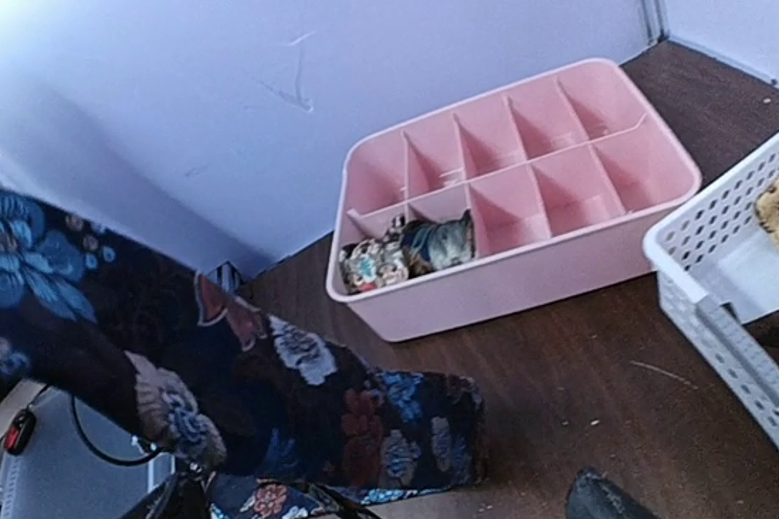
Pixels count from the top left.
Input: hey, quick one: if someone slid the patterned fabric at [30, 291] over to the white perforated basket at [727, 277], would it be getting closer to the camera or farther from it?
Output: farther
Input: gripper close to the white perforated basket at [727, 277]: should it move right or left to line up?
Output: right
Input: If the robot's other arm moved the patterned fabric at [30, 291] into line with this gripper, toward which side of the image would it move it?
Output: right
